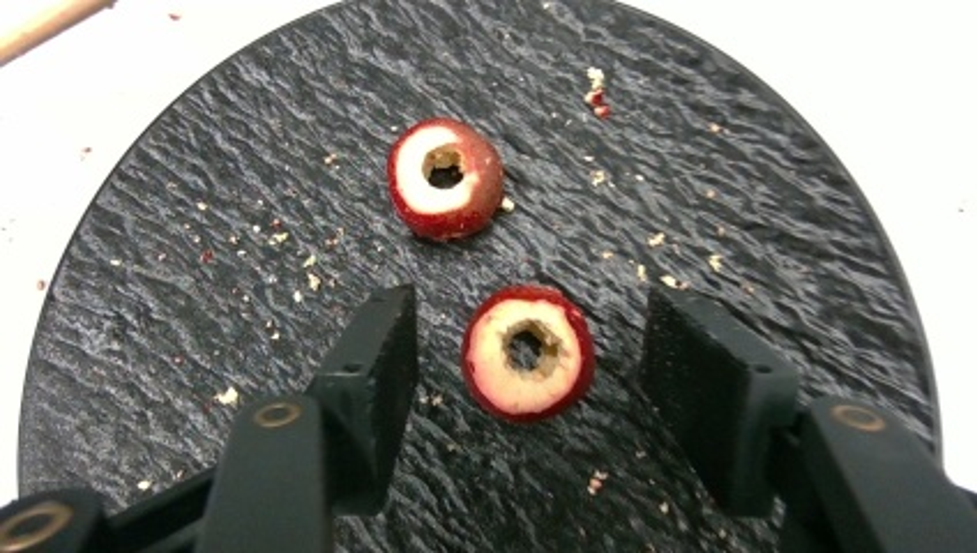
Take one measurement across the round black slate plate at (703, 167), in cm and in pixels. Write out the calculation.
Physical size ≈ 20.3 cm
Edges: (58, 275), (899, 275)
Size in pixels = 899 - 58 = 841 px
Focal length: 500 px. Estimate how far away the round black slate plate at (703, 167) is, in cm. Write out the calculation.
Distance = focal length · physical size / size in pixels = 500 · 20.3 / 841 = 12.1 cm
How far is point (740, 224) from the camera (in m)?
0.122
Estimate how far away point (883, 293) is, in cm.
11.1
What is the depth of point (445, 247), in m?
0.134
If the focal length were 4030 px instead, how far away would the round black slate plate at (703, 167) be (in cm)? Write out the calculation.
Distance = focal length · physical size / size in pixels = 4030 · 20.3 / 841 = 97.3 cm
